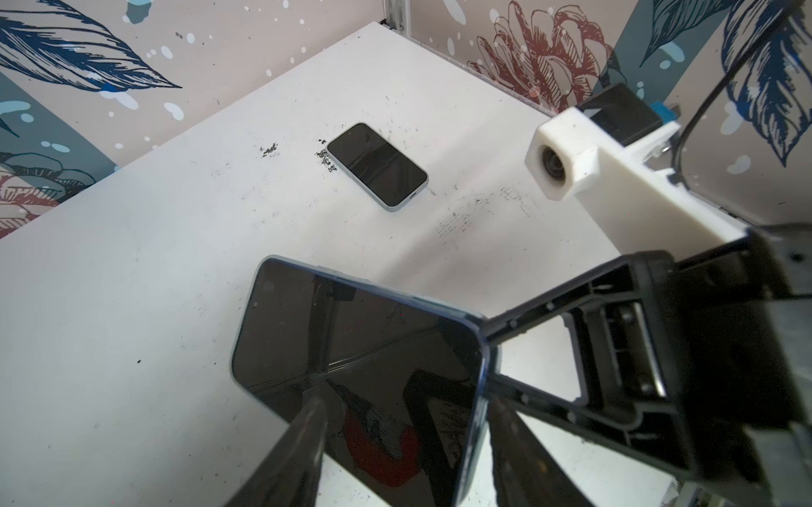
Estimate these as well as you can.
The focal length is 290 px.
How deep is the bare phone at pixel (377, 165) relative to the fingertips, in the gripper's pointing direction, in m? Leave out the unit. 0.336
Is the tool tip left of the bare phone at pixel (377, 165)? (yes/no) No
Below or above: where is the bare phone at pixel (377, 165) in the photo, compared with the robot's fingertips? Above
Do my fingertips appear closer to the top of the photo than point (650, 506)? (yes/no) Yes
